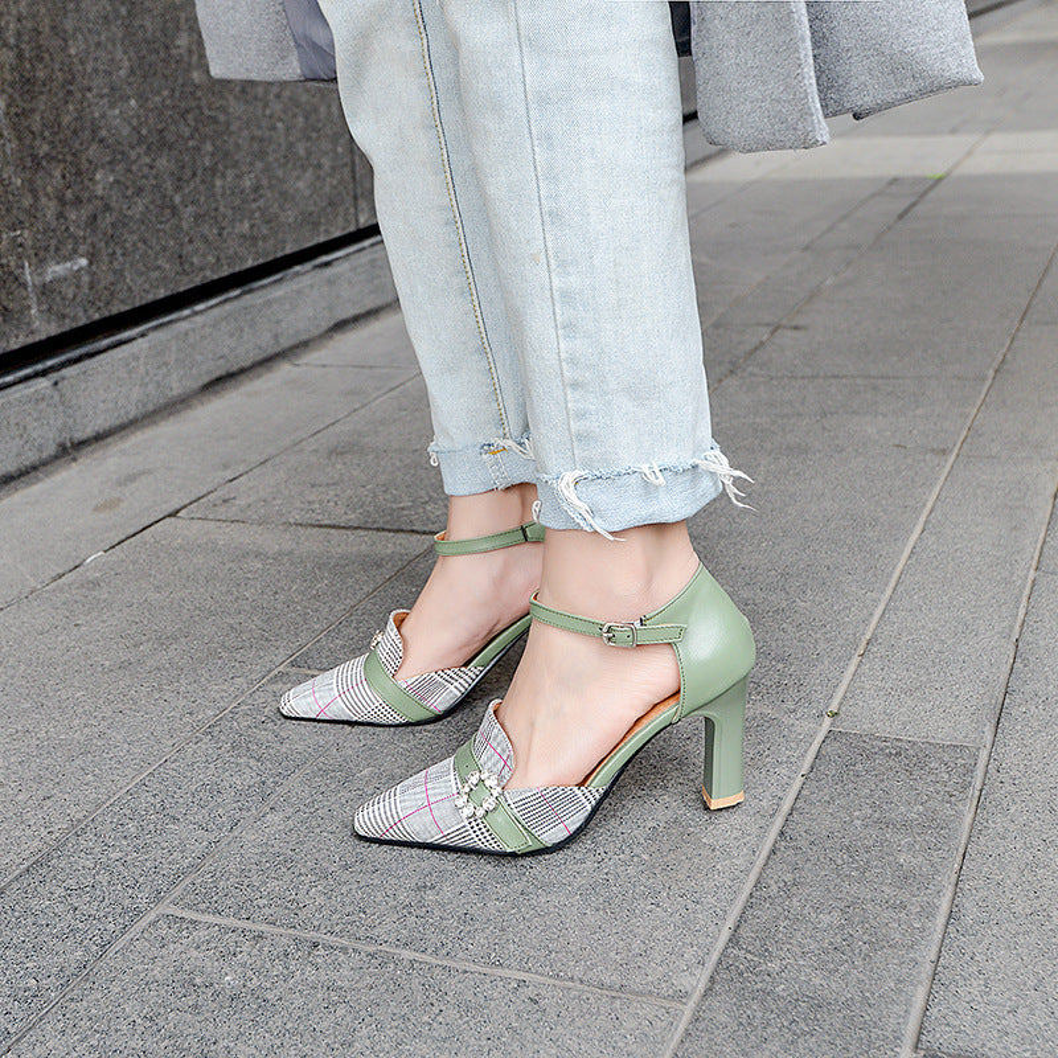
Say how far the rolled jean cuff at x=635, y=493 is from point x=333, y=803. Tell me briefly.
Measured point to point, the rolled jean cuff at x=635, y=493 and point x=333, y=803 are 0.30 meters apart.
In this picture, how far from the camera is the rolled jean cuff at x=635, y=493? Tell me briefly.
The camera is separated from the rolled jean cuff at x=635, y=493 by 1.21 meters.
Let me check the distance from point x=119, y=747 to point x=860, y=13. Tell me briefly.
Between point x=119, y=747 and point x=860, y=13, the distance is 0.71 meters.
